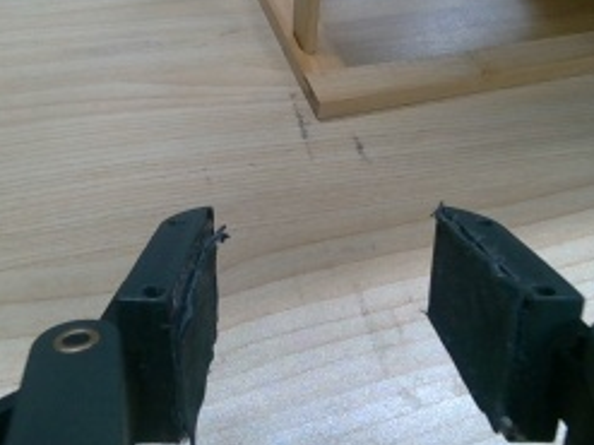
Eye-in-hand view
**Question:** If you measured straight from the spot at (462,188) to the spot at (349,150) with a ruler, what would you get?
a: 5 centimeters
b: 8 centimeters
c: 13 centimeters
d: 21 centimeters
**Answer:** a: 5 centimeters

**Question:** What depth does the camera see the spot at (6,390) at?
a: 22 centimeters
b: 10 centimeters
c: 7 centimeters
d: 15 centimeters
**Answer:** d: 15 centimeters

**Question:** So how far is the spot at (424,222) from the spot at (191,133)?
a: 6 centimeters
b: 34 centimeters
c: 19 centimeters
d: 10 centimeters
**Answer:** d: 10 centimeters

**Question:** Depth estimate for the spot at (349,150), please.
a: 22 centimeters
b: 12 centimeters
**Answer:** a: 22 centimeters

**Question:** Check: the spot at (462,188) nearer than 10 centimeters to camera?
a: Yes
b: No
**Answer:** b: No

